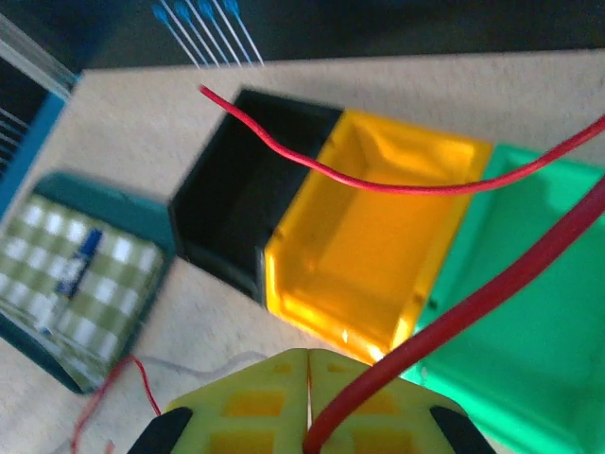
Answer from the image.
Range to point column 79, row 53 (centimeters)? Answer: 59 cm
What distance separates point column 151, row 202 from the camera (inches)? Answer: 18 in
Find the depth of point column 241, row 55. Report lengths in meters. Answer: 0.49 m
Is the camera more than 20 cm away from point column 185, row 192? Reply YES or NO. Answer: YES
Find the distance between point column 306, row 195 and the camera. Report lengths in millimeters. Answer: 294 mm
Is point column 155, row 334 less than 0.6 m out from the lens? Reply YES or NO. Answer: YES
